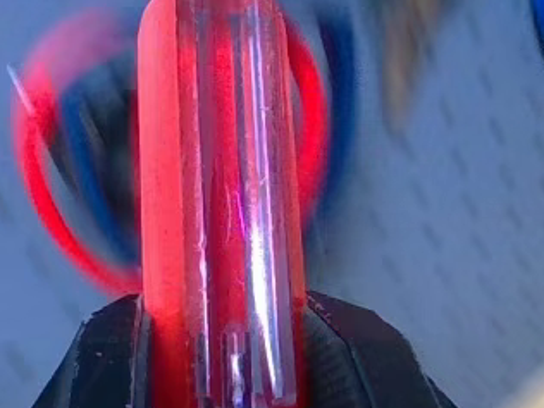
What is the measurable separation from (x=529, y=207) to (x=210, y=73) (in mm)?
255

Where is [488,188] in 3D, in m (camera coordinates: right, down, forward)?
(0.088, -0.006, 0.298)

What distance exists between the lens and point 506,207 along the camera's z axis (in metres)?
0.311

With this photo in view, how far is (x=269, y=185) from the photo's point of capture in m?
0.096

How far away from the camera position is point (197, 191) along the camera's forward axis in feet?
0.308

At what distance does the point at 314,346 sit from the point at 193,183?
0.028 metres

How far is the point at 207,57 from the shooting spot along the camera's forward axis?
0.099 m

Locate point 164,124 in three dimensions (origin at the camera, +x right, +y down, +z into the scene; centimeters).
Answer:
(-1.6, -1.2, 9.9)

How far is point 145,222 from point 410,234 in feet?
0.627

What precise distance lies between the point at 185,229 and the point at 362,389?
1.31 inches

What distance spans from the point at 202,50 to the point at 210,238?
28mm

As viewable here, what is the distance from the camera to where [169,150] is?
0.319ft

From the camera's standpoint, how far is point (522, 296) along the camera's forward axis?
342mm

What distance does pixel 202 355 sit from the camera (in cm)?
8.9

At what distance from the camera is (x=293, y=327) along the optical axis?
9.3 centimetres

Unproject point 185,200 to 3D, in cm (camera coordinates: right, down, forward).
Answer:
(-1.2, 0.0, 9.4)

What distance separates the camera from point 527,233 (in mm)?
328

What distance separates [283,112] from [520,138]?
22.4 cm
